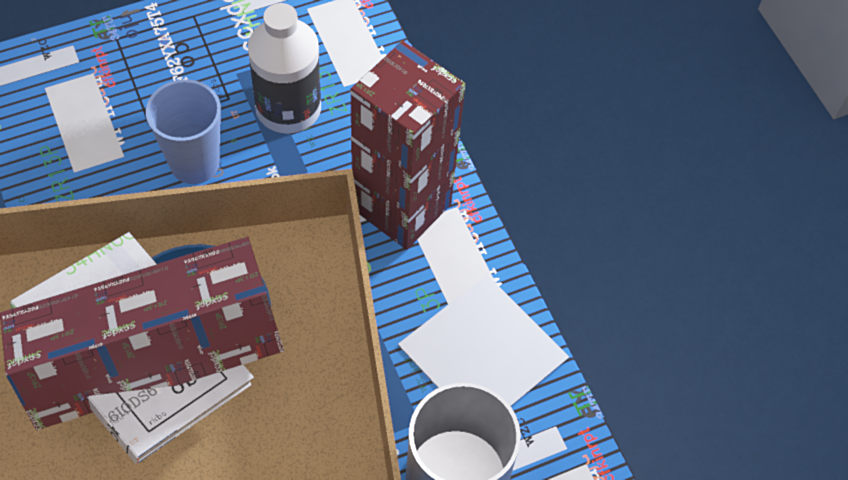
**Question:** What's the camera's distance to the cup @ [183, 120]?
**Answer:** approximately 1226mm

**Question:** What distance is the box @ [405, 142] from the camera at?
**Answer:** approximately 1060mm

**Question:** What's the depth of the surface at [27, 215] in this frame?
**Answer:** approximately 1137mm

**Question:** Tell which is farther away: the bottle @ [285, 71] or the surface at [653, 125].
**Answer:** the surface at [653, 125]

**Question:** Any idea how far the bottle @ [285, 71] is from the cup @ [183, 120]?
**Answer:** approximately 117mm

